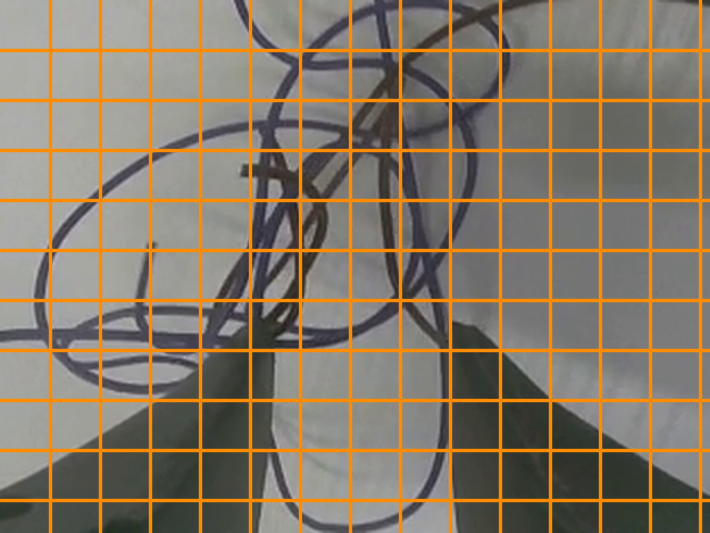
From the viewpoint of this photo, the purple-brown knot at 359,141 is 19 centimetres away.
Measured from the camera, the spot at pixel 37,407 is 26 centimetres away.
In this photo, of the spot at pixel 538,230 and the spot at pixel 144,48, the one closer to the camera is the spot at pixel 538,230.
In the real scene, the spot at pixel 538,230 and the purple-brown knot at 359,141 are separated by 4 centimetres, point to point.
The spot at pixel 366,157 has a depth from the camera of 19 centimetres.
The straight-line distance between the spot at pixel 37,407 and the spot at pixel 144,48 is 11 centimetres.
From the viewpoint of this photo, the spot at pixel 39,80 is 23 centimetres away.
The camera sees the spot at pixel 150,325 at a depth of 23 centimetres.
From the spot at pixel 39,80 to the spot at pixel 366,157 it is 9 centimetres.
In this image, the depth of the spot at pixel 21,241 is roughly 24 centimetres.
